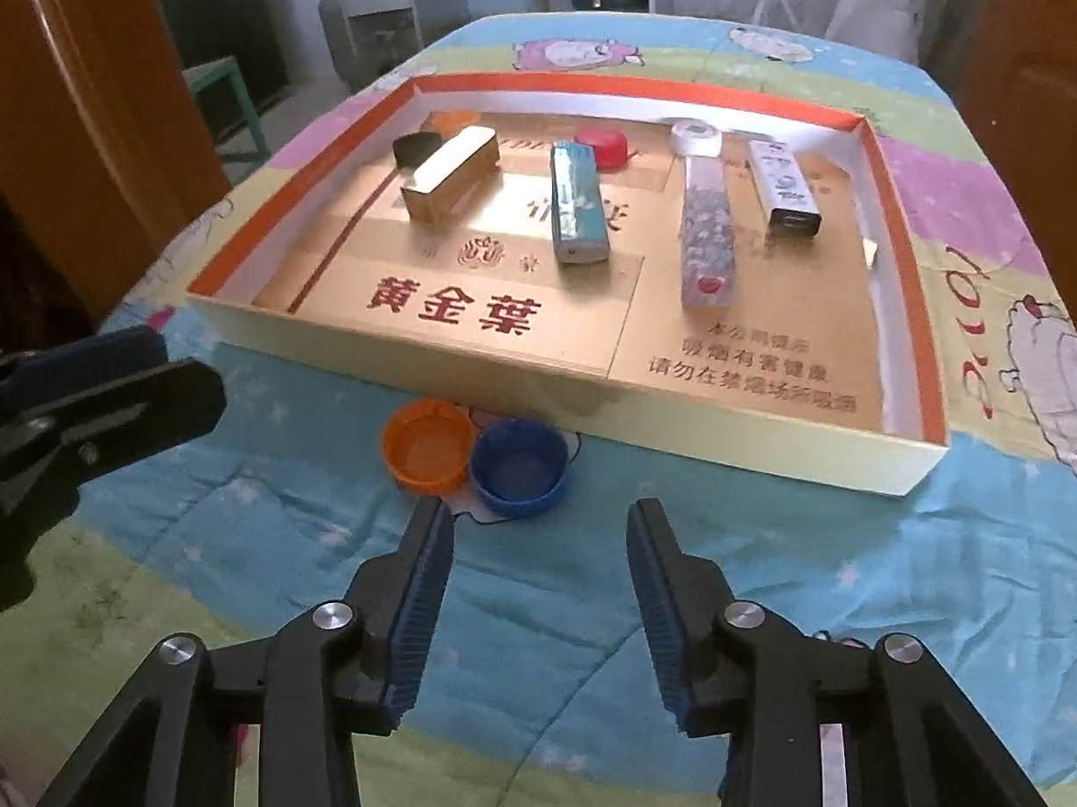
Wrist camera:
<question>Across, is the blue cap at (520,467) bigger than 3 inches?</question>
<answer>no</answer>
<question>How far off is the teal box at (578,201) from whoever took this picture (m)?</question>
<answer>0.232 meters</answer>
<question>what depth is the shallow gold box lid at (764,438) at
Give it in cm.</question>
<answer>14.6 centimeters</answer>
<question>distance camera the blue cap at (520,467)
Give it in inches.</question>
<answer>6.6 inches</answer>
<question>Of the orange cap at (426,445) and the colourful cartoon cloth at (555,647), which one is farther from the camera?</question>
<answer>the orange cap</answer>
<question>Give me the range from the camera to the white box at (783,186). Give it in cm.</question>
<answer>23.2 centimeters</answer>
